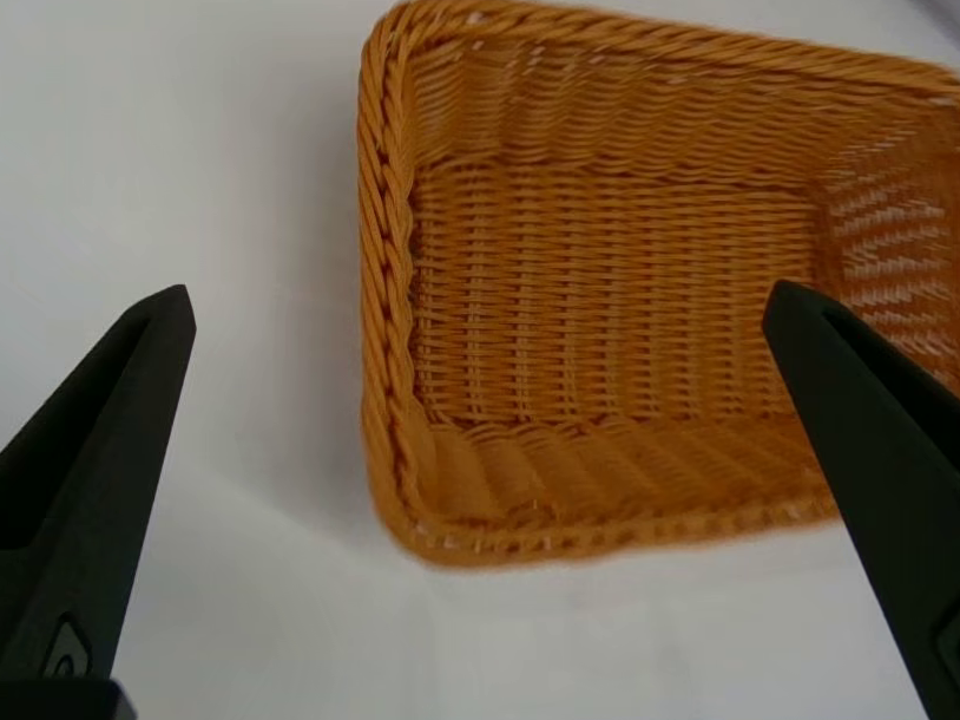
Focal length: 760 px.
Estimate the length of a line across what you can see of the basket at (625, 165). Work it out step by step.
Physical size ≈ 21.2 cm
Edge pixels: (679, 23), (687, 540)
Size in the image = √((687 − 679)² + (540 − 23)²) = 517 px
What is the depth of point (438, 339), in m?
0.358
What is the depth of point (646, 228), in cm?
39.3
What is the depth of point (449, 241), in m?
0.363
